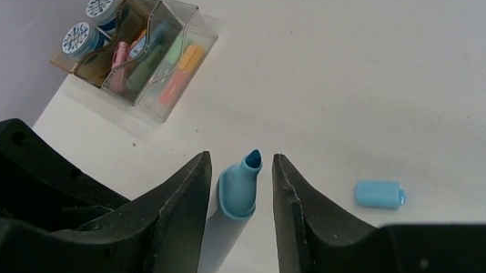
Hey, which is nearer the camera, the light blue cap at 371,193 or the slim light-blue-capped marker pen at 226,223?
the slim light-blue-capped marker pen
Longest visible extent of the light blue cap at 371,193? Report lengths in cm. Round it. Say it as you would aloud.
four centimetres
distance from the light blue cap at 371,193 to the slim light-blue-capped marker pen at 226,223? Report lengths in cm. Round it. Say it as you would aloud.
twenty-two centimetres
